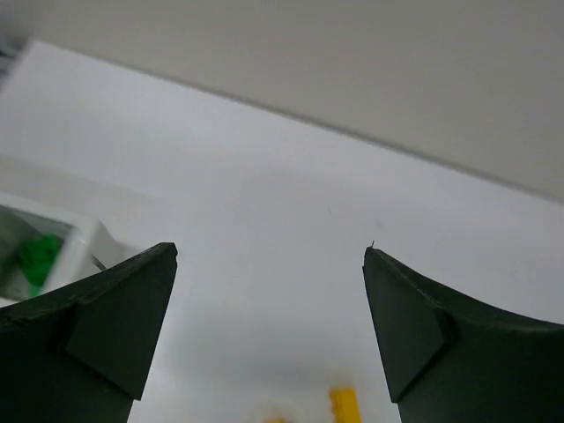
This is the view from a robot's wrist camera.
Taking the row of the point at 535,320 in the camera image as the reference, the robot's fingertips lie above it.
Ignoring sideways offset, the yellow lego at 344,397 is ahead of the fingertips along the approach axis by 0.008 meters.
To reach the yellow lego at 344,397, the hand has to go right.
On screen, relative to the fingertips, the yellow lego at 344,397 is lower.
